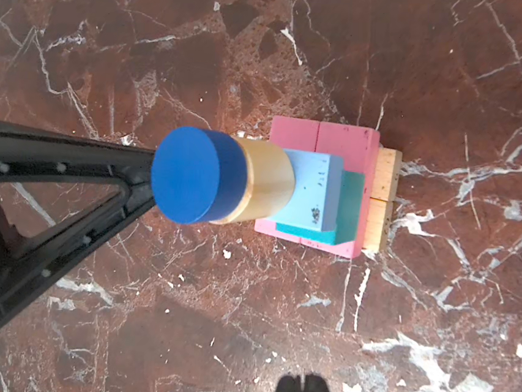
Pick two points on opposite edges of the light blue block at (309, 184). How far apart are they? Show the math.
True span ≈ 2.8 cm
Edge pixels: (302, 228), (315, 153)
Span in the image = √((315 - 302)² + (228 - 153)²) = 76 px
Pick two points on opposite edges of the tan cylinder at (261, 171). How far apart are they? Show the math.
True span ≈ 2.8 cm
Edge pixels: (249, 219), (269, 143)
Span in the image = √((269 - 249)² + (219 - 143)²) = 79 px
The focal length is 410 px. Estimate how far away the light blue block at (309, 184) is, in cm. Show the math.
Distance = focal length × true span / span in the image = 410 × 2.8 / 76 = 15.1 cm
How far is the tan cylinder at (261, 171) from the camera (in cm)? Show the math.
Distance = focal length × true span / span in the image = 410 × 2.8 / 79 = 14.5 cm
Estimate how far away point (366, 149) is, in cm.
20.1
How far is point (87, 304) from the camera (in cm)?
32.9
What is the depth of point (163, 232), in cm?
29.7
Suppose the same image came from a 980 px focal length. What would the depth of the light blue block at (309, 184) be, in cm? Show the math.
Distance = focal length × true span / span in the image = 980 × 2.8 / 76 = 36.1 cm
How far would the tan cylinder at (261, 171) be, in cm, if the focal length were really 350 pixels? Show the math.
Distance = focal length × true span / span in the image = 350 × 2.8 / 79 = 12.4 cm
